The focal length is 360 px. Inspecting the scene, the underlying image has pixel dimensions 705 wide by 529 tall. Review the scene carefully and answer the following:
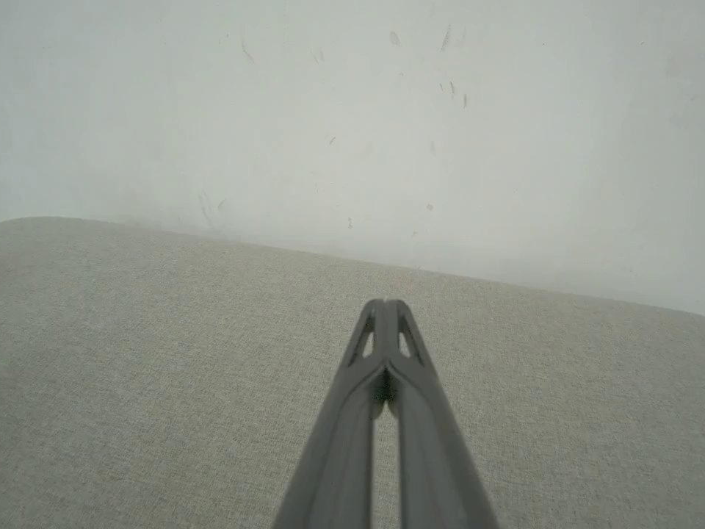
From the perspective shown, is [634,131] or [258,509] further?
[634,131]

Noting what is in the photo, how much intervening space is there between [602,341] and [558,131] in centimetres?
26.4

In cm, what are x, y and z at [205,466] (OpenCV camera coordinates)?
(-9.2, 12.8, 23.6)

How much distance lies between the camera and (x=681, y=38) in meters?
0.350

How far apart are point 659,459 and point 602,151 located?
1.188 ft

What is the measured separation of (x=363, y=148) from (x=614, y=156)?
0.334 m

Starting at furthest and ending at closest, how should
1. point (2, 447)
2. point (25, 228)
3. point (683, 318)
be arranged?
1. point (25, 228)
2. point (683, 318)
3. point (2, 447)

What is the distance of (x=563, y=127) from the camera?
1.422 ft

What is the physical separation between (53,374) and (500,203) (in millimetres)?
523

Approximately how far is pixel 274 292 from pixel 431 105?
30.8 cm

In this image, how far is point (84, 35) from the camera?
0.545 metres

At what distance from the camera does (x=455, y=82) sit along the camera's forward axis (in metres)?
0.442

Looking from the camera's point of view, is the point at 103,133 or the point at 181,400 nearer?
the point at 181,400

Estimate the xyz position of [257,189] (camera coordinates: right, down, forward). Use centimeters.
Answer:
(-15.4, -12.2, 60.9)

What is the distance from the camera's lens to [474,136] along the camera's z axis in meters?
0.469

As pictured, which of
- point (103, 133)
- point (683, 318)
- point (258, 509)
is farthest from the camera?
point (103, 133)

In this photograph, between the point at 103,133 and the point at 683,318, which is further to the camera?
the point at 103,133

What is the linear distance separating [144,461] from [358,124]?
1.441 ft

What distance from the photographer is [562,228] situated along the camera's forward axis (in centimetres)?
50.2

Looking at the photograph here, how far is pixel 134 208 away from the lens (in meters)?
0.704

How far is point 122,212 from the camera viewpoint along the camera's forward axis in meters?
0.718

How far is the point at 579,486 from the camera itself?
0.223 metres

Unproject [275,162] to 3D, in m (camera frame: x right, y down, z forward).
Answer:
(-0.117, -0.157, 0.572)
